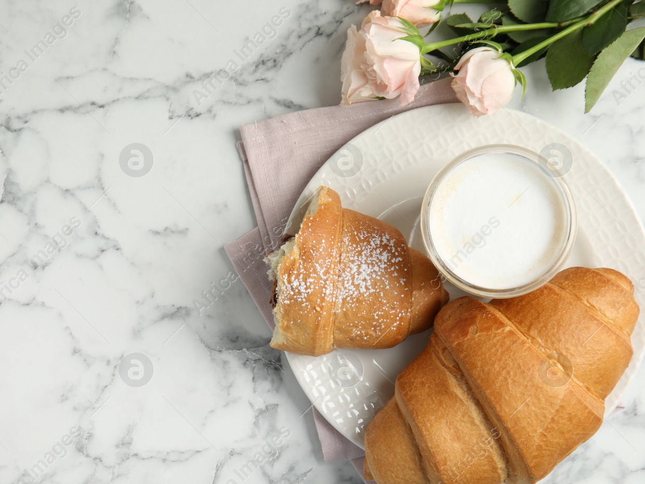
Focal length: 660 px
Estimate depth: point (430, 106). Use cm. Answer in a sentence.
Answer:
From where the picture was taken, point (430, 106) is about 37.0cm away.
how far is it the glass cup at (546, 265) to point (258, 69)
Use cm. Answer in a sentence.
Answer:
The Euclidean distance from the glass cup at (546, 265) to point (258, 69) measures 20.4cm.
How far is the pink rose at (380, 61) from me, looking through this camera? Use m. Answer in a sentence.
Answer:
The z-distance from the camera to the pink rose at (380, 61) is 0.339m.
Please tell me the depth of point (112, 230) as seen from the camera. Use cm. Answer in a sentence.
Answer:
The distance from the camera to point (112, 230) is 41.4cm.
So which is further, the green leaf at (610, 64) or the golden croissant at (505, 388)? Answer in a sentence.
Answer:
Of the green leaf at (610, 64) and the golden croissant at (505, 388), the more remote from the camera is the green leaf.
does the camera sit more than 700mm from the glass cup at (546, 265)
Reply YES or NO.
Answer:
NO.
